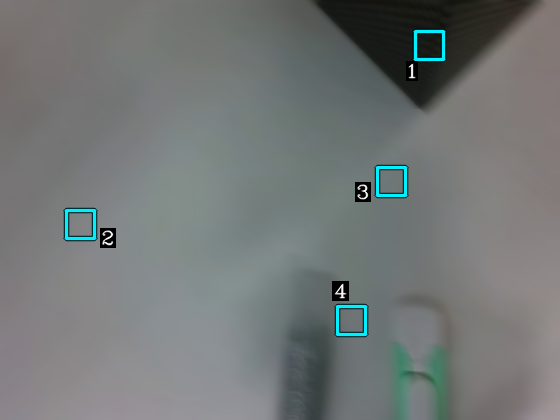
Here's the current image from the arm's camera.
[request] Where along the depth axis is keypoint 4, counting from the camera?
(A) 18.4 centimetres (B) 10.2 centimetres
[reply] (A)
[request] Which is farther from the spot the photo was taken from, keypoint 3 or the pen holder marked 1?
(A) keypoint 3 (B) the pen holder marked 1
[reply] (A)
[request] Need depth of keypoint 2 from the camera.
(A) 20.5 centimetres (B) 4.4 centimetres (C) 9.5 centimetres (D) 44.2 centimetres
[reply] (A)
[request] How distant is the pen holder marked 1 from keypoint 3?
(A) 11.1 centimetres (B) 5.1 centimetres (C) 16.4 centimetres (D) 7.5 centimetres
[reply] (D)
